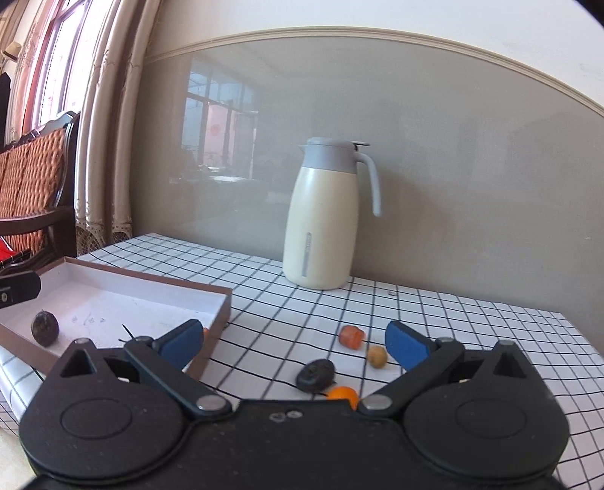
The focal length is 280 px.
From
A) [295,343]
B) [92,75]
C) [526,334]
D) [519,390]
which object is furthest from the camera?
[92,75]

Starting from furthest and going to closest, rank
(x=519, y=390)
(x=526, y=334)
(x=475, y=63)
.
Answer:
(x=475, y=63)
(x=526, y=334)
(x=519, y=390)

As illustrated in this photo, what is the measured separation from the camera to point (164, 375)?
64 millimetres

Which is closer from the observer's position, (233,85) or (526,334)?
(526,334)

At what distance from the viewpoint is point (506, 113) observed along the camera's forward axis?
42.9cm

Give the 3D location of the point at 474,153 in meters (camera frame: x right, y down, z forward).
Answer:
(0.378, -0.219, 0.481)

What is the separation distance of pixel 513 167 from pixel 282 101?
544 millimetres

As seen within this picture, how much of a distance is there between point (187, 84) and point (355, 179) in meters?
0.546

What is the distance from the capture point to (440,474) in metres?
0.034

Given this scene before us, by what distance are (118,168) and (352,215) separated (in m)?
0.652

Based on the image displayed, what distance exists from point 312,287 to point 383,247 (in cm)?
19.3

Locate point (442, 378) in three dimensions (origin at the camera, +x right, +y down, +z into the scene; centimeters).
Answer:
(4.3, 3.6, 6.9)

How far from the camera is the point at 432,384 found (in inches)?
2.56

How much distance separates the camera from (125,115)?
61.5 centimetres

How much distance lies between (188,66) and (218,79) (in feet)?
0.414

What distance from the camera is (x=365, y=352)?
34.7cm

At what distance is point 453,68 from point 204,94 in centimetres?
61.4

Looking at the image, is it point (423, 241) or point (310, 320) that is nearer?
point (310, 320)

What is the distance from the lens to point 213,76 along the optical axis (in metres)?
0.606

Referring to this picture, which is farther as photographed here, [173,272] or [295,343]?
[173,272]

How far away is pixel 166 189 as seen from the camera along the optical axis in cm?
72.4

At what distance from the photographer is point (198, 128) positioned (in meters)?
0.652

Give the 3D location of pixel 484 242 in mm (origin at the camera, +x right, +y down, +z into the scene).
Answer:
(414, -32, 517)
